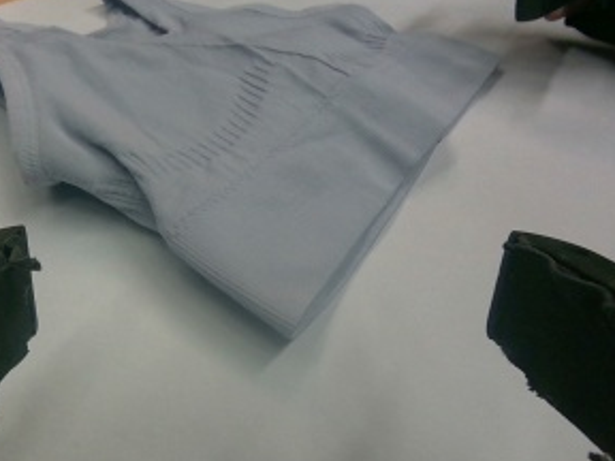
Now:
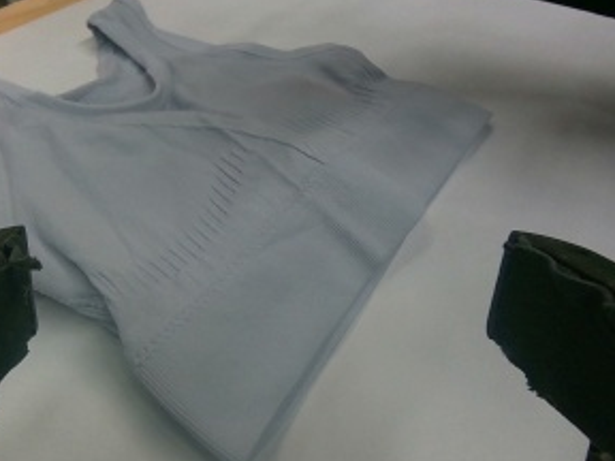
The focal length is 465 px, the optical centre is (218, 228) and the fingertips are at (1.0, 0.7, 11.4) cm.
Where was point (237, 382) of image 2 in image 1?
[279, 257]
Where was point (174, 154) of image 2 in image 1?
[196, 68]
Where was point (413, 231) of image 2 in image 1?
[439, 146]
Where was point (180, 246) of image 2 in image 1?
[209, 141]
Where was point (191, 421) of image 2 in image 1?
[236, 286]
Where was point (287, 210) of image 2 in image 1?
[315, 115]
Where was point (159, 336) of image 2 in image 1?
[196, 209]
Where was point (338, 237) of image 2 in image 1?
[368, 143]
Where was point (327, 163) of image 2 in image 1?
[353, 75]
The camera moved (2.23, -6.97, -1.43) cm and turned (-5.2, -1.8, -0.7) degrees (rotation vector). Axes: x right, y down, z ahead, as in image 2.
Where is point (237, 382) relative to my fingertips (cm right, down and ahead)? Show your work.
Same point in image 1: (279, 257)
Lens distortion: small
Corrected for the turn = (279, 257) rotated by (5.2, 1.8, 0.7) degrees = (294, 216)
Parallax in y = 216 - 382 = -166 px
Pixels from centre = 216 - 228 = -12 px
Depth = (focal length × move down - pixels from centre × move ahead) / parallax = (465 × (-6.97) - (-12) × (-1.43)) / (-166) = (-3241.05 - 17.16) / (-166) = -3258.21 / (-166) = 19.6 cm
Right of the camera = (x - centre x) × depth / focal length = (237 - 218) × 19.6 / 465 = 0.8 cm
Down from the camera = (y - centre y) × depth / focal length = (382 - 228) × 19.6 / 465 = 6.5 cm
Offset = (right, down, depth) - fingertips = (0.8, 6.5, 19.6) - (1.0, 0.7, 11.4) = (-0.2, 5.8, 8.2) cm
Between the fingers? no
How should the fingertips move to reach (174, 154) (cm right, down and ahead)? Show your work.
Same point in image 1: (196, 68)
Lens distortion: small
Corrected for the turn = (196, 68) rotated by (5.2, 1.8, 0.7) degrees = (212, 19)
Parallax in y = 19 - 154 = -135 px
Pixels from centre = 19 - 228 = -209 px
Depth = (focal length × move down - pixels from centre × move ahead) / parallax = (465 × (-6.97) - (-209) × (-1.43)) / (-135) = (-3241.05 - 298.87) / (-135) = -3539.92 / (-135) = 26.2 cm
Right of the camera = (x - centre x) × depth / focal length = (174 - 218) × 26.2 / 465 = -2.5 cm
Down from the camera = (y - centre y) × depth / focal length = (154 - 228) × 26.2 / 465 = -4.2 cm
Offset = (right, down, depth) - fingertips = (-2.5, -4.2, 26.2) - (1.0, 0.7, 11.4) = (-3.5, -4.9, 14.8) cm
Between the fingers? no
